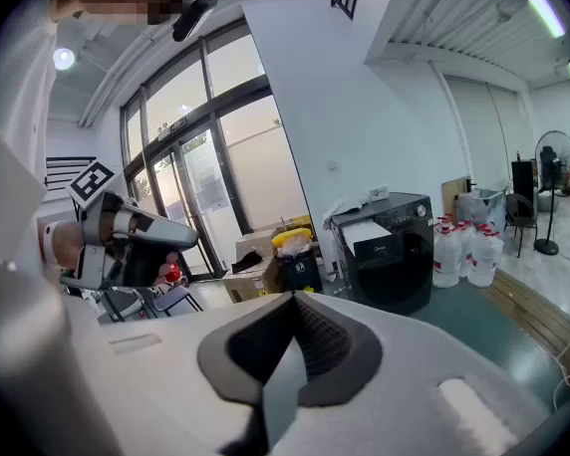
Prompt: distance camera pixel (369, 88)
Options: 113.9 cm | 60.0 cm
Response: 113.9 cm

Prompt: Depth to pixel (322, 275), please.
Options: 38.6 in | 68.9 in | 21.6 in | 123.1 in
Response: 68.9 in

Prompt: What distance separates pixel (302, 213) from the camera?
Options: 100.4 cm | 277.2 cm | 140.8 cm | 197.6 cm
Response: 197.6 cm

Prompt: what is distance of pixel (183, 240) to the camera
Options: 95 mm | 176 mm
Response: 176 mm

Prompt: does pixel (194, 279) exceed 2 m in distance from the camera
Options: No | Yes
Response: Yes

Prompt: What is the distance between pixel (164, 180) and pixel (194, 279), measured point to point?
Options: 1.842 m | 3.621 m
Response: 1.842 m

